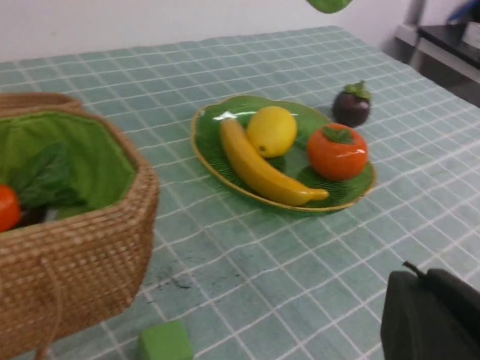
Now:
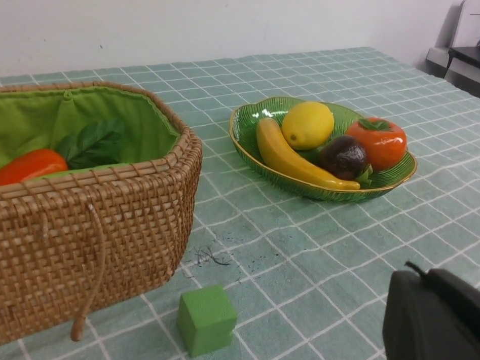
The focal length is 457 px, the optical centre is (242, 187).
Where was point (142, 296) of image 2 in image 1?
[102, 324]
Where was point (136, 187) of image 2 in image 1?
[89, 237]
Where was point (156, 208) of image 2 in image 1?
[112, 252]
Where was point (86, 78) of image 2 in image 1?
[40, 70]
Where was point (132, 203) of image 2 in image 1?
[86, 251]
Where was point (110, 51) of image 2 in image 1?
[70, 39]
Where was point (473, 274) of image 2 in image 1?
hidden
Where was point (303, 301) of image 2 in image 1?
[260, 326]
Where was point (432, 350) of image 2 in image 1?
on the gripper
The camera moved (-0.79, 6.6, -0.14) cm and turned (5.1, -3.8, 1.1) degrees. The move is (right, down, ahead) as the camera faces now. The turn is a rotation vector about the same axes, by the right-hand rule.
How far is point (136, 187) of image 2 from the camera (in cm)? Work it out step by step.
In image 1: (89, 237)
Lens distortion: small
With the camera's turn undone = (89, 237) rotated by (-5.1, 3.8, -1.1) degrees = (122, 280)
Disparity in y = 280 - 187 = 93 px
Pixels from centre = 280 - 187 = 93 px
Depth = (focal length × move down - pixels from centre × move ahead) / disparity = (457 × 6.6 - 93 × (-0.14)) / 93 = (3016.2 - (-13.02)) / 93 = 3029.22 / 93 = 32.6 cm
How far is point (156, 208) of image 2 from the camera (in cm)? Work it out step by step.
In image 1: (112, 252)
Lens distortion: small
With the camera's turn undone = (112, 252) rotated by (-5.1, 3.8, -1.1) degrees = (144, 295)
Disparity in y = 295 - 208 = 87 px
Pixels from centre = 295 - 187 = 108 px
Depth = (focal length × move down - pixels from centre × move ahead) / disparity = (457 × 6.6 - 108 × (-0.14)) / 87 = (3016.2 - (-15.12)) / 87 = 3031.32 / 87 = 34.8 cm
